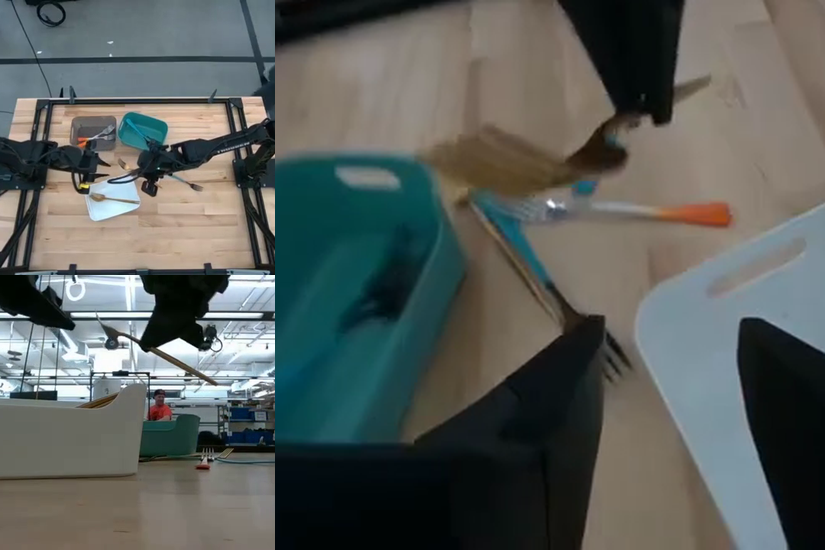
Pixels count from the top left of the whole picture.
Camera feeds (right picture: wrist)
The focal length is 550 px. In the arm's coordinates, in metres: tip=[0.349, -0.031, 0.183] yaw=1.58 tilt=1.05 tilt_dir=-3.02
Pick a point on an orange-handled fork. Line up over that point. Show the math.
Orange-handled fork: at (632, 210)
Where the gripper would land: (732, 545)
Offset right in the image ≈ -0.043 m
Offset up in the image ≈ 0.206 m
Image right, in the arm's axes = (cos(yaw), sin(yaw)) = (cos(1.58), sin(1.58)) = (-0.009, 1.000)
Image up, in the arm's axes = (-sin(yaw), cos(yaw)) = (-1.000, -0.009)
Move = offset right * image right + offset up * image up = -0.043 * (-0.009, 1.000) + 0.206 * (-1.000, -0.009) = (-0.206, -0.045) m
Goal = tip + move = (0.349, -0.031) + (-0.206, -0.045) = (0.143, -0.076) m
Length of the move = sqrt((-0.206)^2 + (-0.045)^2) = 0.211 m
Already lined up (within 0.02 m)? 0.211 >= 0.02, so no
